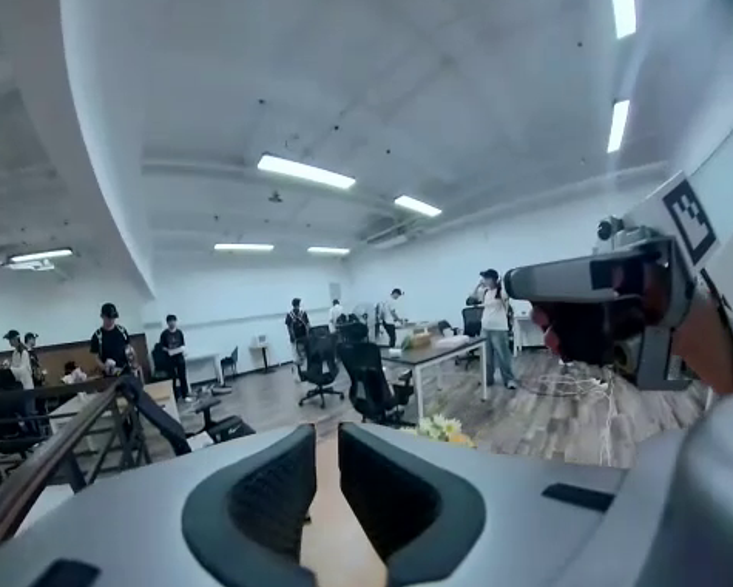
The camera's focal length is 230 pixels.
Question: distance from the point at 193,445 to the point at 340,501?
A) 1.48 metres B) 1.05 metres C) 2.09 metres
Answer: A)

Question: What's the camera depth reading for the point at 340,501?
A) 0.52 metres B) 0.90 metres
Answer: A)

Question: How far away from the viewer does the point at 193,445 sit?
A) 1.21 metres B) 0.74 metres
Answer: A)

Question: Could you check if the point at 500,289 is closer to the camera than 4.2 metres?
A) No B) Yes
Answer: B)

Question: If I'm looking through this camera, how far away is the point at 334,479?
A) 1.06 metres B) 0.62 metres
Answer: B)

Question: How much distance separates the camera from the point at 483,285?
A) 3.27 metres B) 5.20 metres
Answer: A)

